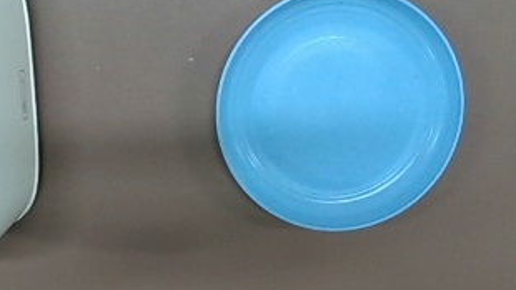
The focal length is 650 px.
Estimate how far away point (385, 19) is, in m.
0.509
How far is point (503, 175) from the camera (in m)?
0.551
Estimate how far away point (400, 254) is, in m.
0.566
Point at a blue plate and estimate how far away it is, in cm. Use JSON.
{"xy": [340, 94], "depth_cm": 52.8}
